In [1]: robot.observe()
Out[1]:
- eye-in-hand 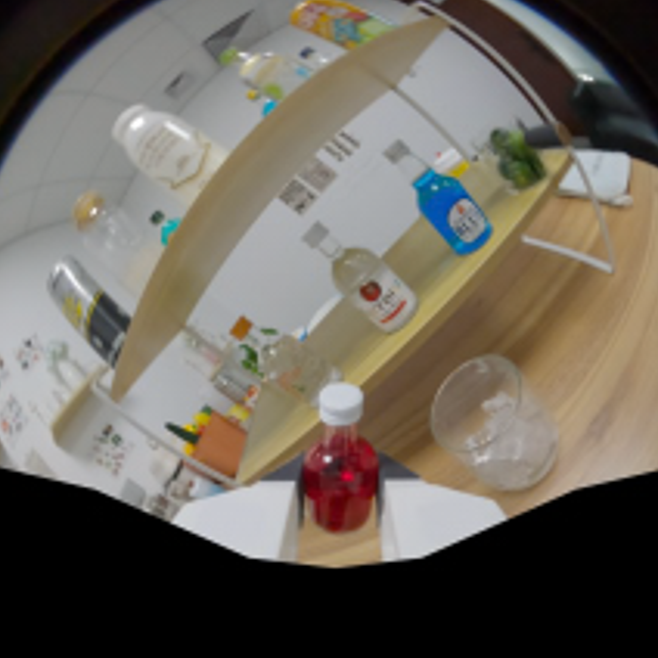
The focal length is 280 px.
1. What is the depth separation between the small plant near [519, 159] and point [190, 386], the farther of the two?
About 1.108 m.
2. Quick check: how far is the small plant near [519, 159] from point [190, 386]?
About 1.465 m.
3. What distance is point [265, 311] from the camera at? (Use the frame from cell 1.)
About 2.087 m.
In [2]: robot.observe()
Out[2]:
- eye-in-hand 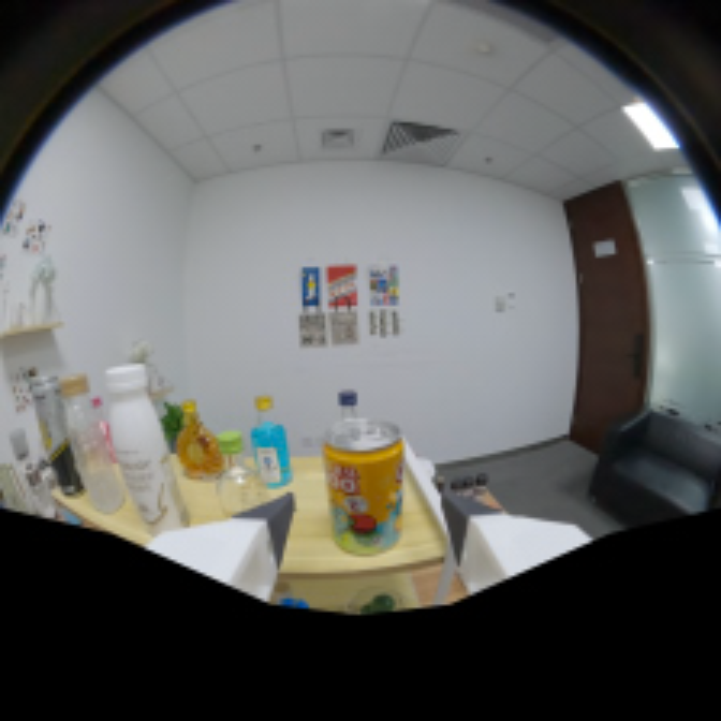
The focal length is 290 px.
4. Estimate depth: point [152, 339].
About 1.404 m.
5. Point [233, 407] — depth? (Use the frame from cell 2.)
About 1.938 m.
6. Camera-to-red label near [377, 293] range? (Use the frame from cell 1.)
About 0.184 m.
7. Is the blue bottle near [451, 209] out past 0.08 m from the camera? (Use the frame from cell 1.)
Yes.
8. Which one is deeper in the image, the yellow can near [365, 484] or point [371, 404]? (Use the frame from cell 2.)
Point [371, 404].
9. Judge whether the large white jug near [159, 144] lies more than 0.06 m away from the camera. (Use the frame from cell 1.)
Yes.
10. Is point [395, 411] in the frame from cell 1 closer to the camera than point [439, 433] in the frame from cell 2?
Yes.
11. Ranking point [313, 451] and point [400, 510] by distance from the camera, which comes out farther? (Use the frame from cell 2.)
Point [313, 451].
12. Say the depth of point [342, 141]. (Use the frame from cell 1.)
About 1.602 m.
